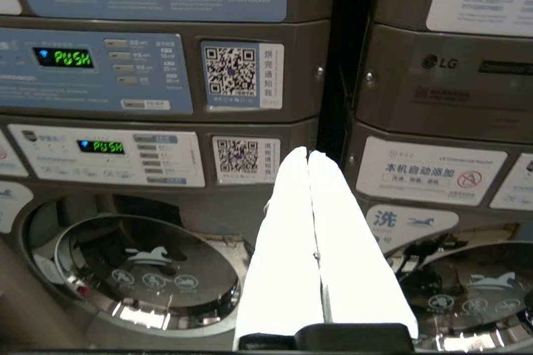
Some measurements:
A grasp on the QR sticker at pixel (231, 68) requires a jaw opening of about 60 mm.
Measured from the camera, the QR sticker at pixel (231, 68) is 403 mm away.
